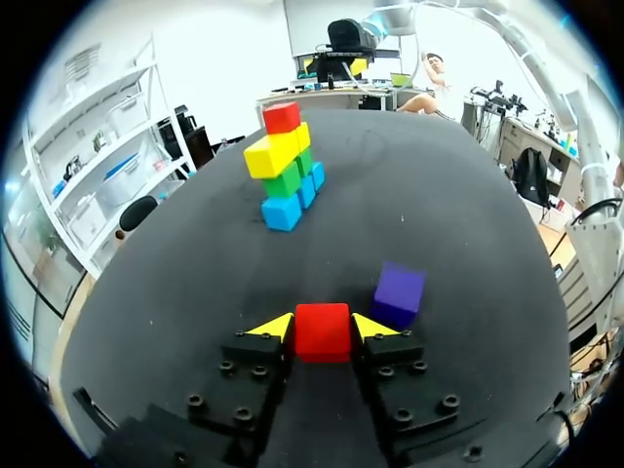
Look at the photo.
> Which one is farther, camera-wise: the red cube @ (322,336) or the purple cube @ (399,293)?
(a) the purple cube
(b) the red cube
(a)
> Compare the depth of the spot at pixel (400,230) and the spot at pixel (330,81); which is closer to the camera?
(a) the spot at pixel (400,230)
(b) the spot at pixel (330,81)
(a)
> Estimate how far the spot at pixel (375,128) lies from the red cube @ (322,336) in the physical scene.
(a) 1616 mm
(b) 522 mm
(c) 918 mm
(b)
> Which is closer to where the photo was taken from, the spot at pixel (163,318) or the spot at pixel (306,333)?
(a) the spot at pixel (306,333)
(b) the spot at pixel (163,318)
(a)
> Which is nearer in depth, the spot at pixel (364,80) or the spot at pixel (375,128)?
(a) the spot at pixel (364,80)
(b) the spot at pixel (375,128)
(b)
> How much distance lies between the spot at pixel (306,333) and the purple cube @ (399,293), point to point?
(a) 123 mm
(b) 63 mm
(b)
